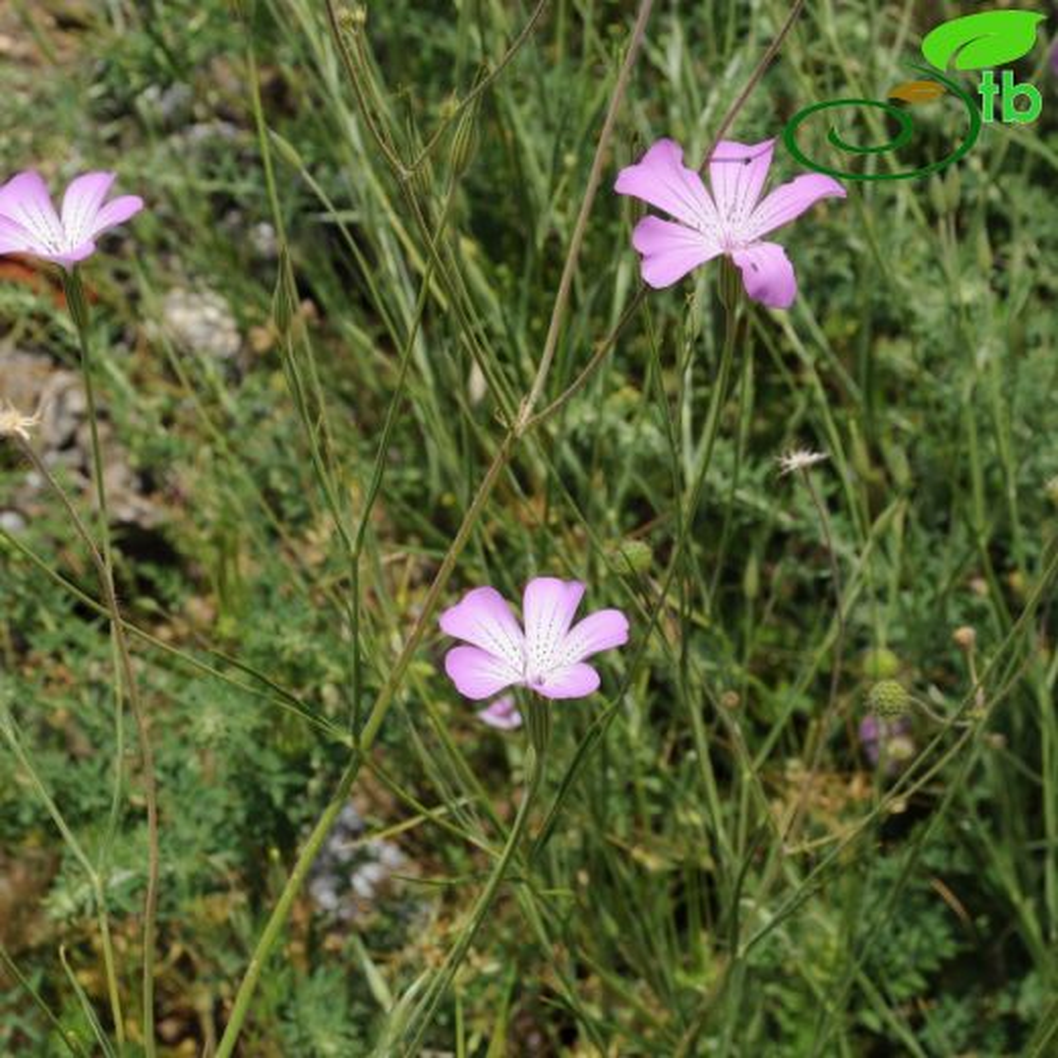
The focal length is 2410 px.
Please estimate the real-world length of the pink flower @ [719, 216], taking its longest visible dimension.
Around 3.8 cm

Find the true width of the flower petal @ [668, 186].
Around 1.0 cm

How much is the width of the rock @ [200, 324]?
Around 1.9 cm

